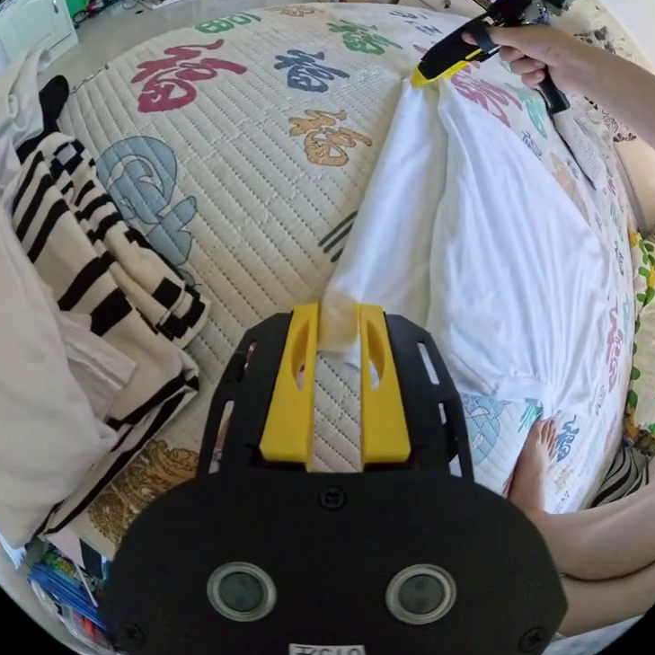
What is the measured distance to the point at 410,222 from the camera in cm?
19.6

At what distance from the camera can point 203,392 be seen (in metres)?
0.164

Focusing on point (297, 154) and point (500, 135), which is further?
point (500, 135)

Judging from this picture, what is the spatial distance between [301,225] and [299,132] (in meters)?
0.090

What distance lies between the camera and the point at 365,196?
18.5 cm

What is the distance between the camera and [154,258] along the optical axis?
4.93 inches

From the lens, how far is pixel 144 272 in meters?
0.119

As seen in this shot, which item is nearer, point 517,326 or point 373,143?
point 373,143

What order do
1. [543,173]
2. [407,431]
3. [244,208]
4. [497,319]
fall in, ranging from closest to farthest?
1. [407,431]
2. [244,208]
3. [497,319]
4. [543,173]

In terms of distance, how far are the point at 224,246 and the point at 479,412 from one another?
0.284m

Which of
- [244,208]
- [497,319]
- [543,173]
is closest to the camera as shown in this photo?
[244,208]

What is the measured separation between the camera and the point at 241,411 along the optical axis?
74 millimetres

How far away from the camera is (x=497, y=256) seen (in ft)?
0.715

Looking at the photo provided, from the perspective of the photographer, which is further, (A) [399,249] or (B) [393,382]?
(A) [399,249]

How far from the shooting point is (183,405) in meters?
0.148

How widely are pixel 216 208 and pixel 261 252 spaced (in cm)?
5.1

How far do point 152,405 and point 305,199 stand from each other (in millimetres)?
176

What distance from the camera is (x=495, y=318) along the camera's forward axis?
0.703 ft

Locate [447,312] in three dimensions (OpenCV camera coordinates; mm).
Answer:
(98, -11, 191)

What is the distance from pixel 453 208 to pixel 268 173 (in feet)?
0.563

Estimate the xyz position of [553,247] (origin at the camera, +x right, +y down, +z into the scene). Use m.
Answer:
(0.326, -0.106, 0.259)

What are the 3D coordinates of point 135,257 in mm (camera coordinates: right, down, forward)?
(-108, -36, 114)

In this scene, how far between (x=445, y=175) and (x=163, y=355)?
0.286 m
